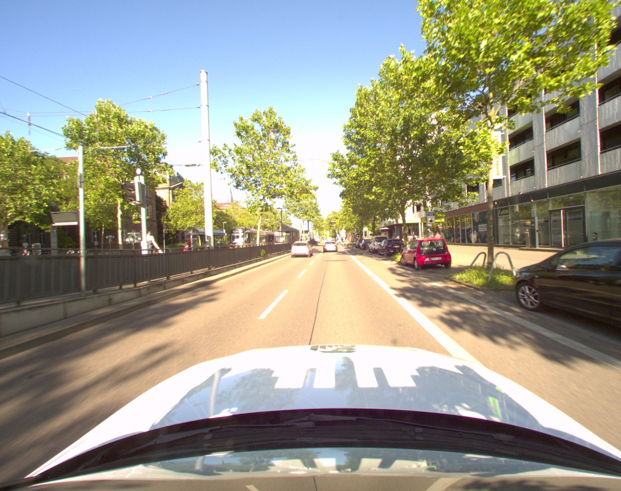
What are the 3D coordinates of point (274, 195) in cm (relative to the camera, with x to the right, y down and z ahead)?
(-297, -427, 2423)

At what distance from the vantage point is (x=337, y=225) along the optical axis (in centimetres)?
7499

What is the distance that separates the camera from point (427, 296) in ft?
22.8

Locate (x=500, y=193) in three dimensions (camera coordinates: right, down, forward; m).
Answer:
(17.91, -4.82, 24.80)

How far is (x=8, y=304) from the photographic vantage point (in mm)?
5008

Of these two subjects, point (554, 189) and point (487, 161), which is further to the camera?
point (554, 189)

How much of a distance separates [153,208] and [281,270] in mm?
58087

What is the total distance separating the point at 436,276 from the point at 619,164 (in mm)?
13843

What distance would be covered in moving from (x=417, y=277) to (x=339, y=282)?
3086 millimetres

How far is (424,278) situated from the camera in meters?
9.91

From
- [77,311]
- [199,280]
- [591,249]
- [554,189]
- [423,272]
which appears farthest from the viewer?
[554,189]

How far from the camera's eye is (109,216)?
35276mm

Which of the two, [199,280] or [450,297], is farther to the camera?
[199,280]

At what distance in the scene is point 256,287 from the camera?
30.2 ft

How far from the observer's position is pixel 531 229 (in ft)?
57.6

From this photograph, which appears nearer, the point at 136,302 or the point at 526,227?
the point at 136,302

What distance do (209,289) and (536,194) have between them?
20749 mm

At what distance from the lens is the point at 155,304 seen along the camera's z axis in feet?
23.5

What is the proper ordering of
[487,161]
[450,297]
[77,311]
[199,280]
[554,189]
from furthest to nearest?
[554,189], [199,280], [487,161], [450,297], [77,311]

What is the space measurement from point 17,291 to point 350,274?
374 inches

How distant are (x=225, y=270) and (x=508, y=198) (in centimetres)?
2118

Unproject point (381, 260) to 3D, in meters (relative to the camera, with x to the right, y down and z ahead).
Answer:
(4.83, 0.99, 18.28)

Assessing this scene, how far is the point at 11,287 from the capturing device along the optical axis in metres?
4.74
